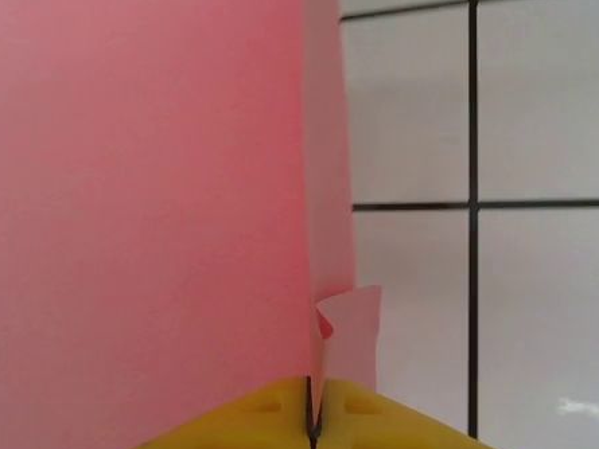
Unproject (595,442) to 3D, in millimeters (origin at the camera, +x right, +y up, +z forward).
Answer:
(104, -77, 186)

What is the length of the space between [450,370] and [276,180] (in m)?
0.10

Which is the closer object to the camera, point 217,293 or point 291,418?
point 291,418

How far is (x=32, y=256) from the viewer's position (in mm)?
213

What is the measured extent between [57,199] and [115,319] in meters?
0.05

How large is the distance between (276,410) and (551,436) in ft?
0.51

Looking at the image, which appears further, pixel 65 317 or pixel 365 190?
pixel 365 190

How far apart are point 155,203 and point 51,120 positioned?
5.5cm

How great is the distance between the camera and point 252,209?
220 mm

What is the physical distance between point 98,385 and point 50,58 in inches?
5.28

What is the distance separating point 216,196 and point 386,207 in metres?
0.07

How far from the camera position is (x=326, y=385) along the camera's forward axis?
88 mm

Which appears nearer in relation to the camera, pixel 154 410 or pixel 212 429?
pixel 212 429

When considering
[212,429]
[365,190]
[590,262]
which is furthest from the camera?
[365,190]

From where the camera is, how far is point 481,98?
0.23 metres

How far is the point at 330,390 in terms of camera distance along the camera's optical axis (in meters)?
0.09

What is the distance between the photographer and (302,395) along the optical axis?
8.4 cm

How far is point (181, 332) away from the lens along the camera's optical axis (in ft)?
0.69

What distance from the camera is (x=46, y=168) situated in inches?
8.48

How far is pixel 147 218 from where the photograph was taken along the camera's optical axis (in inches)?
8.46

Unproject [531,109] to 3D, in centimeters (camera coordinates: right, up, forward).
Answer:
(9.8, 4.9, 22.2)

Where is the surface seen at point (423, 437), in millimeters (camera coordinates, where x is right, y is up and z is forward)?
(16, -28, 71)

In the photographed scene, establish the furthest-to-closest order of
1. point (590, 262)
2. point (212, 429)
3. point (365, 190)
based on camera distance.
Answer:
1. point (365, 190)
2. point (590, 262)
3. point (212, 429)
